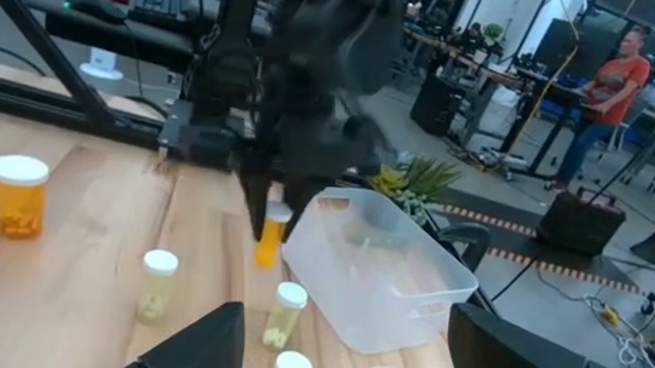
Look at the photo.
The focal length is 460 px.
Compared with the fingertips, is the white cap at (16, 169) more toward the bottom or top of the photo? top
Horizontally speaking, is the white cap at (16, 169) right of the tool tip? no
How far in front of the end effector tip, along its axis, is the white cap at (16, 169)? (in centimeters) 29.7 cm
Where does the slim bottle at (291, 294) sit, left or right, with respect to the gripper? left
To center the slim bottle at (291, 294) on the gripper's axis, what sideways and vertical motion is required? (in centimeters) 2.7 cm left, 12.3 cm down
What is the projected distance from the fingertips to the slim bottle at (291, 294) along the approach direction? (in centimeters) 25.2 cm
